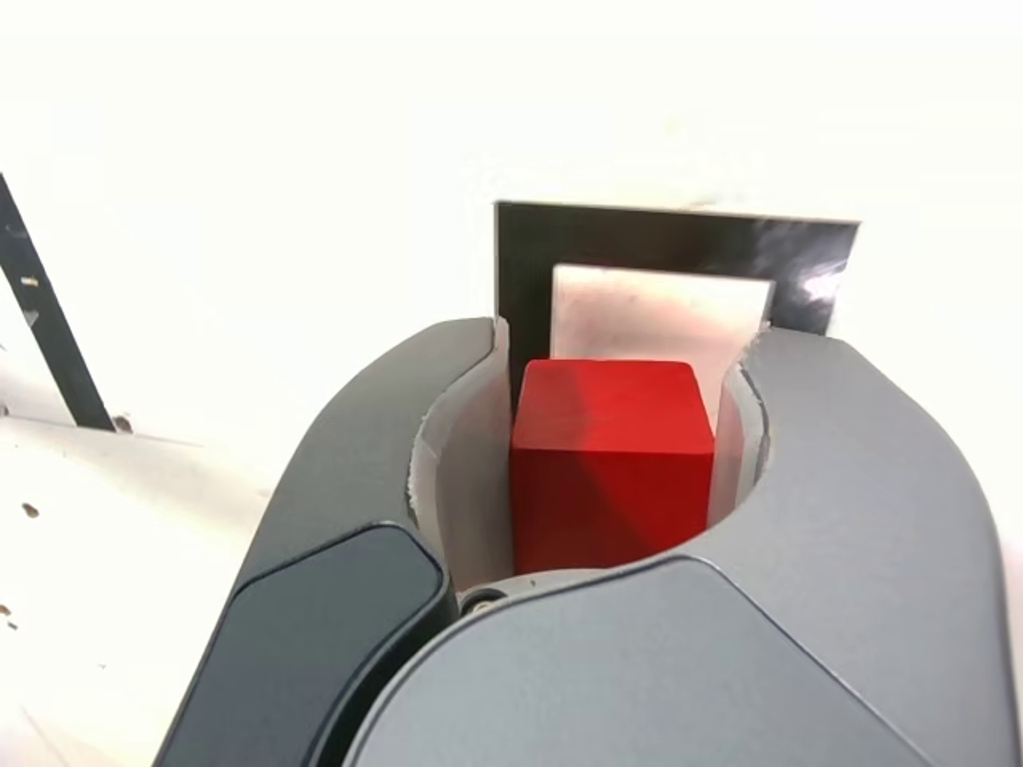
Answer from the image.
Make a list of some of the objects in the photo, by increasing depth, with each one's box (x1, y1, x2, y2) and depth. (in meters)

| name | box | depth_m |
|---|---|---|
| black strip | [496, 203, 857, 404] | 0.169 |
| black strip | [0, 174, 115, 431] | 0.228 |

